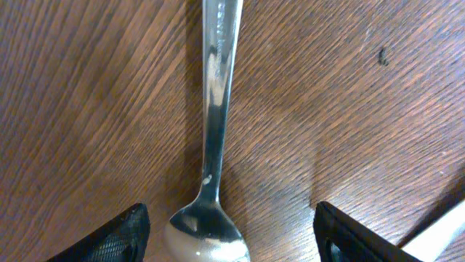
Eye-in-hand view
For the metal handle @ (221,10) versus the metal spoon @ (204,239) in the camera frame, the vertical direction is up.
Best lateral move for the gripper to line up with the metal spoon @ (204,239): left.
